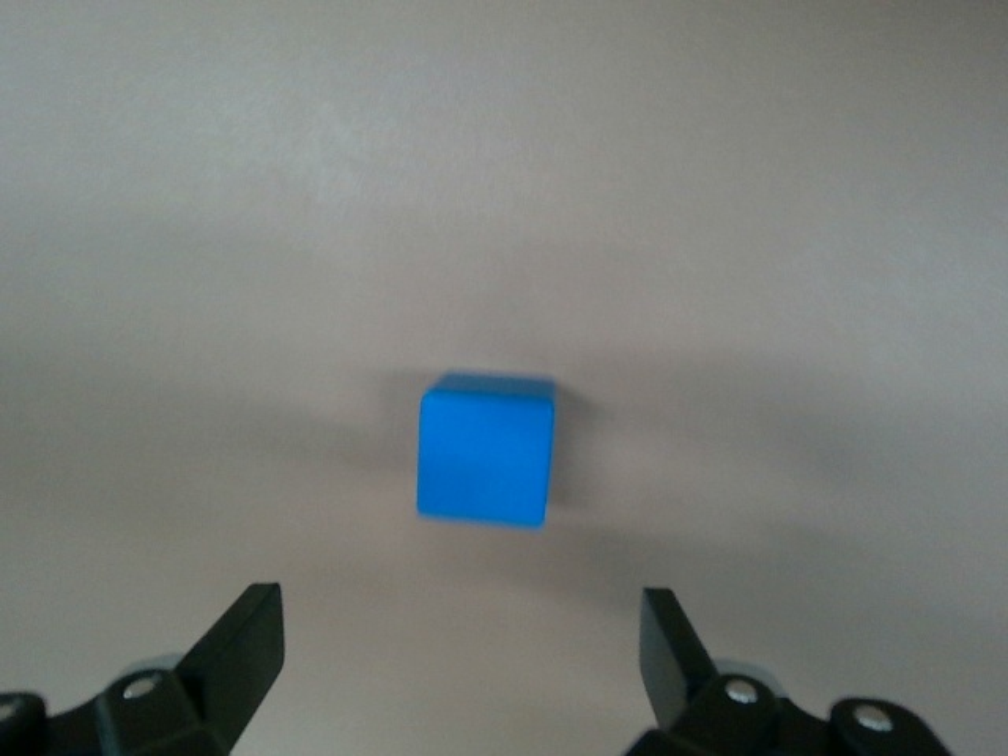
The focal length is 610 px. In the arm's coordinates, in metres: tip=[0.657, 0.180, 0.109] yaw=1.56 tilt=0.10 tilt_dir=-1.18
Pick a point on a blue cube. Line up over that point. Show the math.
Blue cube: pixel (484, 448)
Spot straight below the gripper: (493, 510)
Error right in the picture ≈ -0.003 m
Error up in the picture ≈ 0.025 m
Picture right, in the arm's axes = (cos(yaw), sin(yaw)) = (cos(1.56), sin(1.56)) = (0.011, 1.000)
Picture up, in the arm's axes = (-sin(yaw), cos(yaw)) = (-1.000, 0.011)
Move = error right × picture right + error up × picture up = -0.003 × (0.011, 1.000) + 0.025 × (-1.000, 0.011) = (-0.025, -0.003) m
New position = tip + move = (0.657, 0.180) + (-0.025, -0.003) = (0.632, 0.177) m
Length of the move = √((-0.025)² + (-0.003)²) = 0.025 m
Lined up to begin with (within 0.02 m)? 0.025 ≥ 0.02, so no
